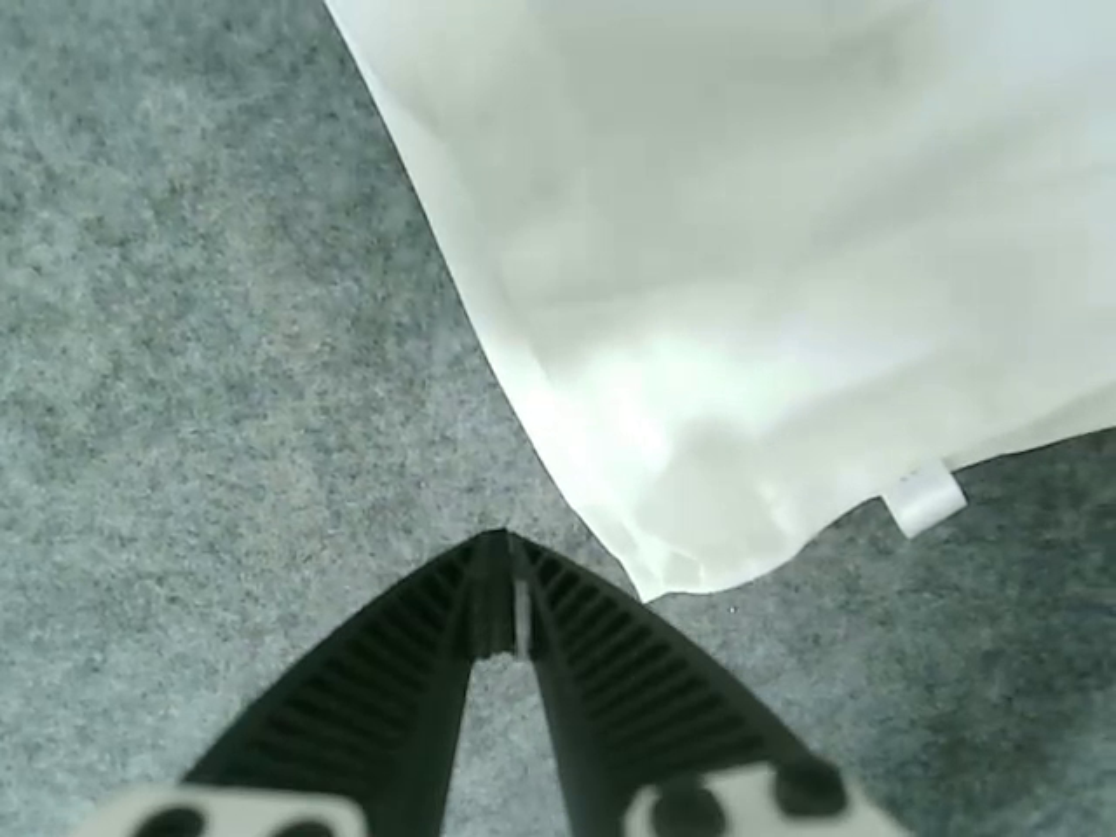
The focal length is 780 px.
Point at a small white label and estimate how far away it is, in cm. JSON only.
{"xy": [925, 503], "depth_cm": 17.6}
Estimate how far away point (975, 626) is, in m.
0.191
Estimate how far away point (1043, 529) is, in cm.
18.1
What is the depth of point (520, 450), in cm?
16.7
